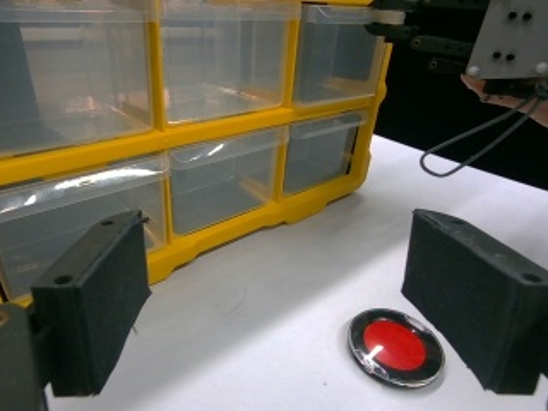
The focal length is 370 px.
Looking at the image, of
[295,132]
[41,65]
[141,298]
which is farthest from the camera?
[295,132]

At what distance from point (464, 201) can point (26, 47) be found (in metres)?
0.471

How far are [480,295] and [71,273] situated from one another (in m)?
0.083

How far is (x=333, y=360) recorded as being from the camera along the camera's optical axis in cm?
24.5

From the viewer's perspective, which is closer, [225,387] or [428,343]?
[225,387]

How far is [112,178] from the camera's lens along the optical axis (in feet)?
0.740

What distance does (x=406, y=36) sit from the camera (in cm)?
30.7

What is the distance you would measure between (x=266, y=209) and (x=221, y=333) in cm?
13.8

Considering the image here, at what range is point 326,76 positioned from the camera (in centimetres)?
34.5

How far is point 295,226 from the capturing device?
1.252ft

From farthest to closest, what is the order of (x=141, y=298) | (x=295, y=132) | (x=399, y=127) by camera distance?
(x=399, y=127) > (x=295, y=132) > (x=141, y=298)

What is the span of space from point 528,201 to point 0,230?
1.829ft

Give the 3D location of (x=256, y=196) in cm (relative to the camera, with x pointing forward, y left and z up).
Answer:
(35.3, 1.8, 0.9)

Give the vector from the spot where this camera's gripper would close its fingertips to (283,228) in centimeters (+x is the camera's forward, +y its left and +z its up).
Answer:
(26.3, -0.7, -1.6)

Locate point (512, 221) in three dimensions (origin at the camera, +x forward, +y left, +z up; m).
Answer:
(0.438, -0.270, -0.019)

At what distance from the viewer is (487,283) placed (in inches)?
3.11

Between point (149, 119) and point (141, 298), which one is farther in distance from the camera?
point (149, 119)

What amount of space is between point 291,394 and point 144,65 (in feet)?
0.721

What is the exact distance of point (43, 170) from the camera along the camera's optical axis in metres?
0.200

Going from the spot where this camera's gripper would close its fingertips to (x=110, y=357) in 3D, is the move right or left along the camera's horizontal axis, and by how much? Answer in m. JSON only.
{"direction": "left", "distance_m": 0.036}

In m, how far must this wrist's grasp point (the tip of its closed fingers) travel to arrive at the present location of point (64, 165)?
0.158

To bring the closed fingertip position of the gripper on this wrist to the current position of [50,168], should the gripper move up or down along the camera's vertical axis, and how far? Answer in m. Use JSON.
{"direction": "up", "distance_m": 0.029}

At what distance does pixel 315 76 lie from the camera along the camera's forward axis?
1.102ft

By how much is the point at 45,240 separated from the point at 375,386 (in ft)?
0.735

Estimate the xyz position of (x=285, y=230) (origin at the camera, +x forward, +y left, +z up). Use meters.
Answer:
(0.375, -0.010, -0.025)

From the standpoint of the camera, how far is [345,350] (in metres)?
0.254

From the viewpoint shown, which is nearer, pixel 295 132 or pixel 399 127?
pixel 295 132
